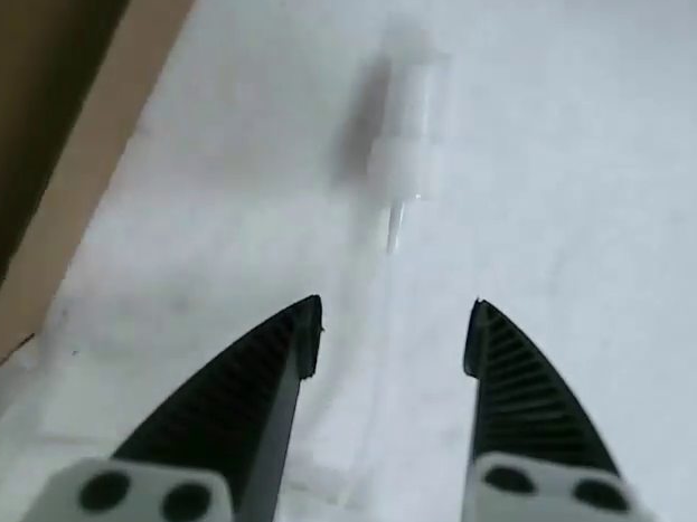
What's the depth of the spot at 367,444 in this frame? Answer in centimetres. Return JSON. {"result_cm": 19}
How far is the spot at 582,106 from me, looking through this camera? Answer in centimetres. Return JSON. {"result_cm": 19}
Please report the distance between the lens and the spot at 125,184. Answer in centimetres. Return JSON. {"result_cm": 17}
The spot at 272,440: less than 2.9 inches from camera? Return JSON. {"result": false}
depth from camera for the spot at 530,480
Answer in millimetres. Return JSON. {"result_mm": 76}
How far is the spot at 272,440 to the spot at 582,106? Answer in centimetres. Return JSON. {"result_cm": 16}
